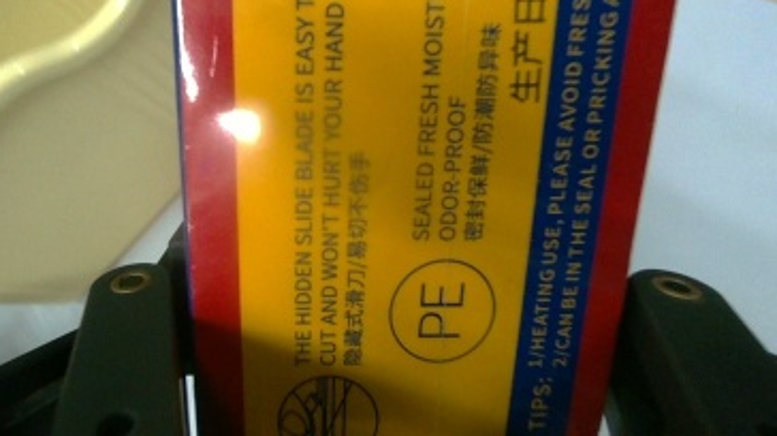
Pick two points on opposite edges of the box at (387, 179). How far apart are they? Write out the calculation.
Real size ~ 6.3 cm
Edge pixels: (184, 179), (641, 179)
Size in the image = 641 - 184 = 457 px
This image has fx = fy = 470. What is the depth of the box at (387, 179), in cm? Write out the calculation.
Depth = focal length * real size / size in the image = 470 * 6.3 / 457 = 6.5 cm
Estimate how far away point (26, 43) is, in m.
0.32
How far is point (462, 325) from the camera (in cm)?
6.8
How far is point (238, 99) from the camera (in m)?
0.06
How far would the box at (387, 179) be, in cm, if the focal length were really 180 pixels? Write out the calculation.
Depth = focal length * real size / size in the image = 180 * 6.3 / 457 = 2.5 cm
